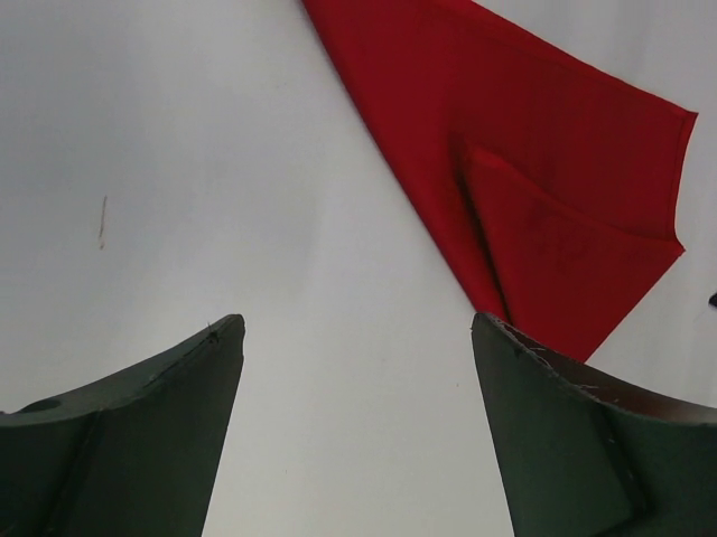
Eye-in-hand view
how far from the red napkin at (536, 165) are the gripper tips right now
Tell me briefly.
25.9 cm away.
